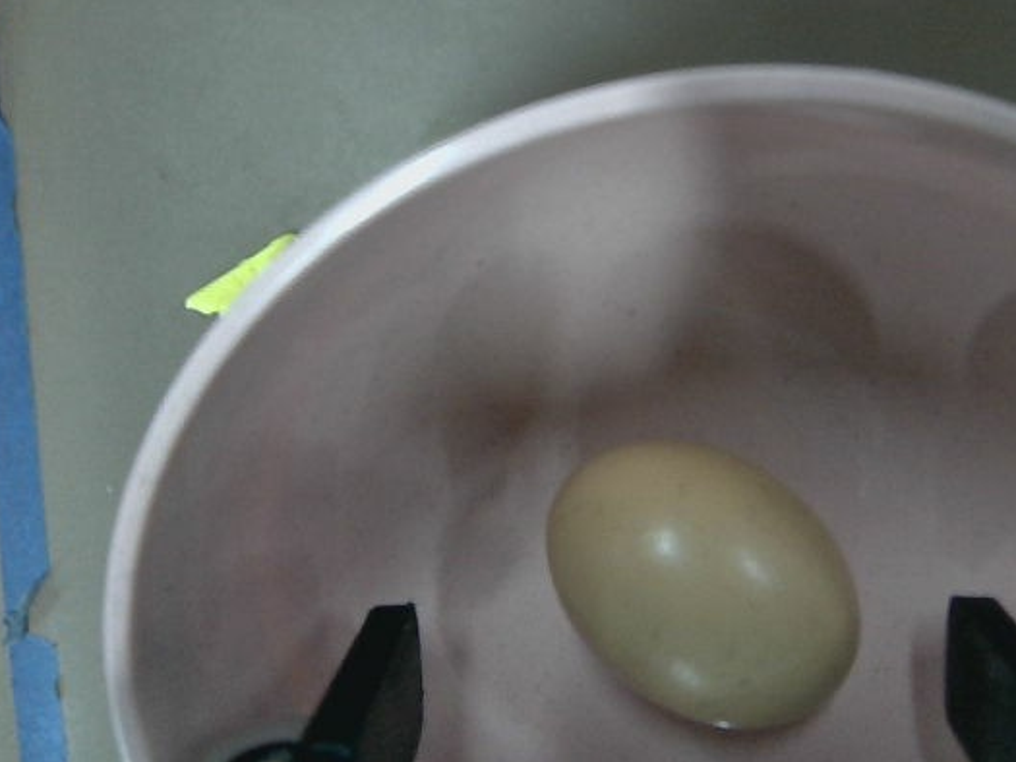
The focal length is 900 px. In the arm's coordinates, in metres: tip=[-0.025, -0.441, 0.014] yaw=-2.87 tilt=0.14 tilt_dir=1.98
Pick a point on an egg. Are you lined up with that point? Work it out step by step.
Egg: pixel (699, 575)
Going straight down, the gripper lands at: (676, 628)
Gap right in the image ≈ 0.003 m
Gap up in the image ≈ 0.018 m
Image right, in the arm's axes = (cos(yaw), sin(yaw)) = (cos(-2.87), sin(-2.87)) = (-0.963, -0.268)
Image up, in the arm's axes = (-sin(yaw), cos(yaw)) = (0.268, -0.963)
Move = gap right * image right + gap up * image up = 0.003 * (-0.963, -0.268) + 0.018 * (0.268, -0.963) = (0.002, -0.018) m
Goal = tip + move = (-0.025, -0.441) + (0.002, -0.018) = (-0.023, -0.459) m
Length of the move = sqrt(0.002^2 + (-0.018)^2) = 0.018 m
Lined up (within 0.02 m)? 0.018 < 0.02, so yes
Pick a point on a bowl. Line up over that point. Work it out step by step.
Bowl: pixel (900, 293)
Going straight down, the gripper lands at: (676, 628)
Gap right in the image ≈ 0.038 m
Gap up in the image ≈ 0.060 m
Image right, in the arm's axes = (cos(yaw), sin(yaw)) = (cos(-2.87), sin(-2.87)) = (-0.963, -0.268)
Image up, in the arm's axes = (-sin(yaw), cos(yaw)) = (0.268, -0.963)
Move = gap right * image right + gap up * image up = 0.038 * (-0.963, -0.268) + 0.060 * (0.268, -0.963) = (-0.021, -0.068) m
Goal = tip + move = (-0.025, -0.441) + (-0.021, -0.068) = (-0.046, -0.509) m
Length of the move = sqrt((-0.021)^2 + (-0.068)^2) = 0.071 m
Already lined up (within 0.02 m)? 0.071 >= 0.02, so no
